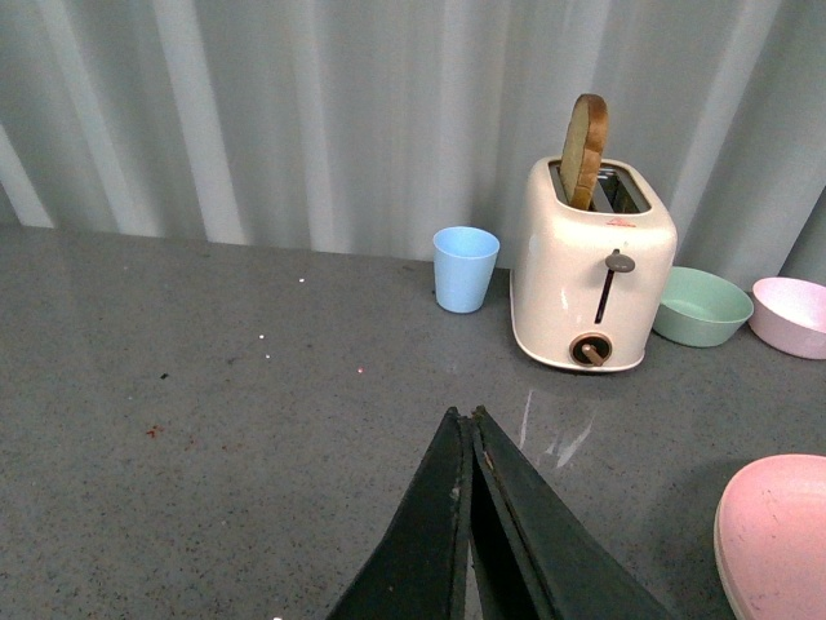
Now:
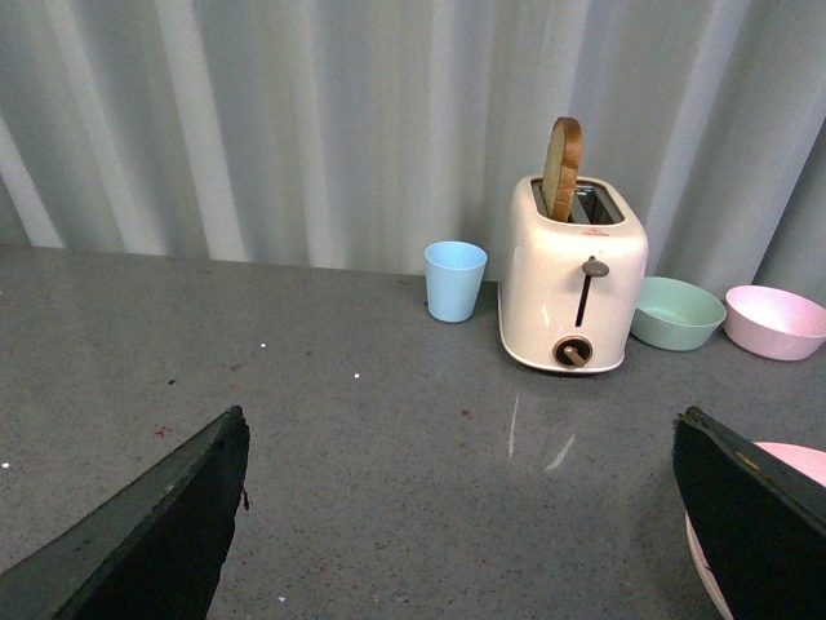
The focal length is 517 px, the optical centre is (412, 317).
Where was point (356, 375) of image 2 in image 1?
[360, 370]
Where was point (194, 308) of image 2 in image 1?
[189, 294]
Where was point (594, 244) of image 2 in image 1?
[618, 236]
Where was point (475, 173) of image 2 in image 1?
[487, 154]
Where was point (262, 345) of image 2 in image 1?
[261, 336]
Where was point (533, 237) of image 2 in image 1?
[551, 226]
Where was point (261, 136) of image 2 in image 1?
[259, 111]
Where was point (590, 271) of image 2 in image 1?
[614, 266]
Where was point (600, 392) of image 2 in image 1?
[618, 391]
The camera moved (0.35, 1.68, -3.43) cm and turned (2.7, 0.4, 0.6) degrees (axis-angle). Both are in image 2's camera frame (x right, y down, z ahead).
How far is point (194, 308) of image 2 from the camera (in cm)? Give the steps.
Same point in image 1: (189, 294)
Lens distortion: small
Without the rotation = (189, 294) rotated by (-2.7, -0.4, -0.6) degrees = (185, 321)
Shift in y = 321 - 308 = 13 px
Pixels from centre = 321 - 317 = 4 px
Depth = (focal length * move down - pixels from centre * move ahead) / shift = (517 * 1.68 - 4 * (-3.43)) / 13 = (868.56 - (-13.72)) / 13 = 882.28 / 13 = 67.9 cm
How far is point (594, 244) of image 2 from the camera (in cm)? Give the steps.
Same point in image 1: (618, 236)
Lens distortion: small
Without the rotation = (618, 236) rotated by (-2.7, -0.4, -0.6) degrees = (612, 259)
Shift in x = 612 - 594 = 18 px
Pixels from centre = 612 - 412 = 200 px
Depth = (focal length * move right - pixels from centre * move ahead) / shift = (517 * 0.35 - 200 * (-3.43)) / 18 = (180.95 - (-686)) / 18 = 866.95 / 18 = 48.2 cm
